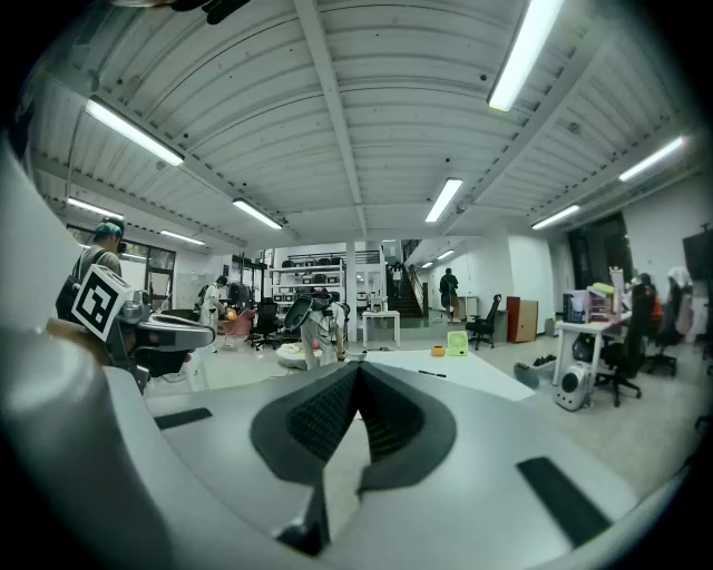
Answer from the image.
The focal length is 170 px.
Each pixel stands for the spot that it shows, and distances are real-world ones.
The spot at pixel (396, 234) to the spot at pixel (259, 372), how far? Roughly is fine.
4.0 m
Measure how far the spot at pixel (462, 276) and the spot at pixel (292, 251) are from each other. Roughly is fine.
5.0 m
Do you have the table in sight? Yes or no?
yes
